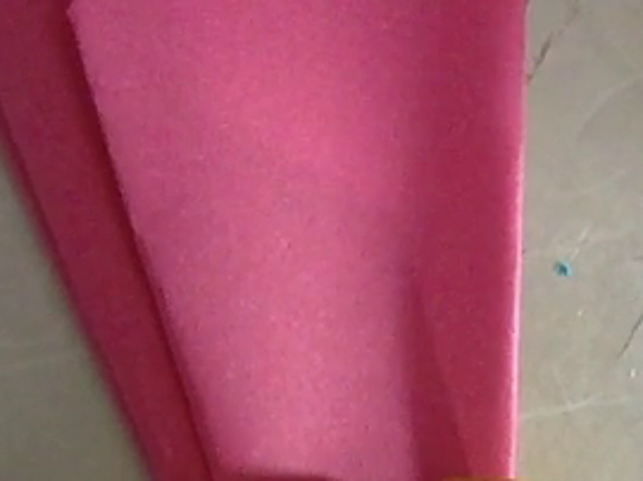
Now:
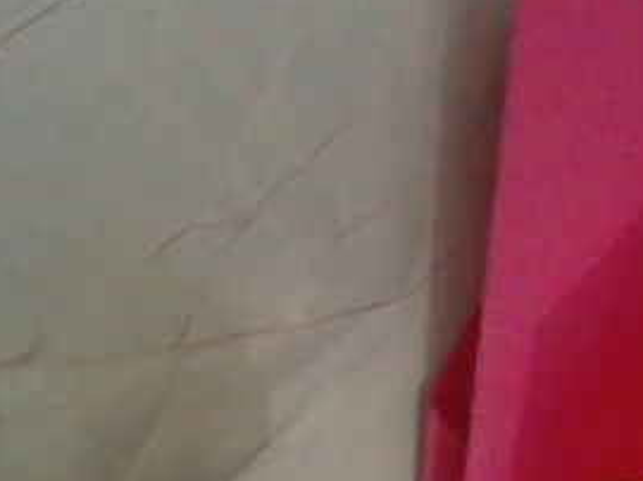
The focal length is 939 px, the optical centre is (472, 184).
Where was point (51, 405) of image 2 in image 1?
out of view
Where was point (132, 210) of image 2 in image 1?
out of view
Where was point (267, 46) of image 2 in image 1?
out of view
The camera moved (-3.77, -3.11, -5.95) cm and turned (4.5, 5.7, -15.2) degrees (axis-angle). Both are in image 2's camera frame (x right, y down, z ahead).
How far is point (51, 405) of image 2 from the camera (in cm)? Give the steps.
Match in image 1: out of view, so can't triangulate
Depth ≈ 8.7 cm
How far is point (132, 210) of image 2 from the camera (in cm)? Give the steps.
Match in image 1: out of view, so can't triangulate
Depth ≈ 9.0 cm
